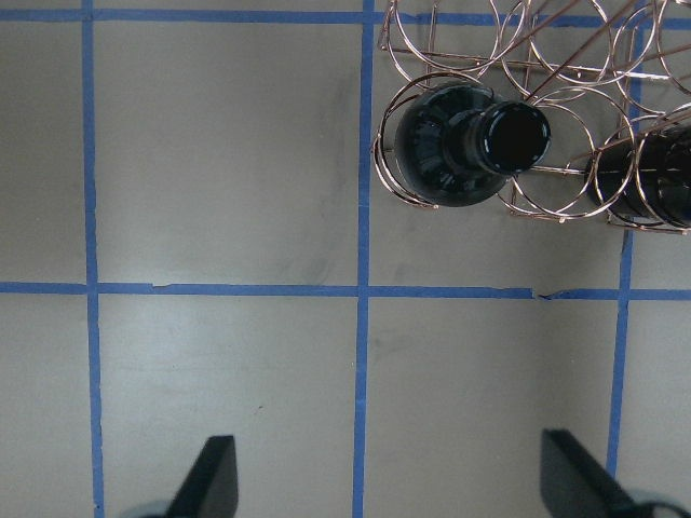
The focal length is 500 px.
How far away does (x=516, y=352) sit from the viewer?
1.504 ft

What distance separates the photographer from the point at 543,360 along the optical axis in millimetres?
459

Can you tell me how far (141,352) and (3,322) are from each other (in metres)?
0.13

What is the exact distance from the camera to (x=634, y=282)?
0.45 meters

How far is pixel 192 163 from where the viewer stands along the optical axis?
439 millimetres

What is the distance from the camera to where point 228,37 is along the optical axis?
1.406ft

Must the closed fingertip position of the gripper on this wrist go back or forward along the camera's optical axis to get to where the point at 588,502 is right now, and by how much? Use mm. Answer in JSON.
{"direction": "back", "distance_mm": 44}

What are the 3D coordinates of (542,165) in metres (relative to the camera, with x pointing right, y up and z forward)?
(0.168, 0.080, 0.440)

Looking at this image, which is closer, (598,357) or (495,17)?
(495,17)

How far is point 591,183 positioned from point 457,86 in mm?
209

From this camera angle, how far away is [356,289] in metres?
0.45

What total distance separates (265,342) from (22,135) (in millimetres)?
281

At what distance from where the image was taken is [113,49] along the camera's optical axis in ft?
1.41

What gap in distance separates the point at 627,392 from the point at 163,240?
1.470 ft

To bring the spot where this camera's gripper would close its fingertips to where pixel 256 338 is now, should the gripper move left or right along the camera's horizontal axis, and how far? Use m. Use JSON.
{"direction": "left", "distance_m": 0.098}

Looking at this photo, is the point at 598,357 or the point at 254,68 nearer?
the point at 254,68

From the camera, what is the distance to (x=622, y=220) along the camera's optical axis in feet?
1.45

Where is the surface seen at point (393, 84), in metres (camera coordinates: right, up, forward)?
(0.036, 0.149, 0.434)

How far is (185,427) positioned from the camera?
46.3cm

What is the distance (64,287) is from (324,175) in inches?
10.06

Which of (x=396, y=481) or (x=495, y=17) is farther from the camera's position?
(x=396, y=481)

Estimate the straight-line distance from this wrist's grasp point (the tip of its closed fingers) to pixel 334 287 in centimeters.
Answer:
29.5

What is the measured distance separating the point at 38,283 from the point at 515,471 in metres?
0.47

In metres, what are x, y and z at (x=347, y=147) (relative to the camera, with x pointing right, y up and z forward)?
(-0.004, 0.096, 0.439)

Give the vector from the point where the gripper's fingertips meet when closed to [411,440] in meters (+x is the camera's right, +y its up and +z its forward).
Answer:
(0.045, -0.113, 0.306)
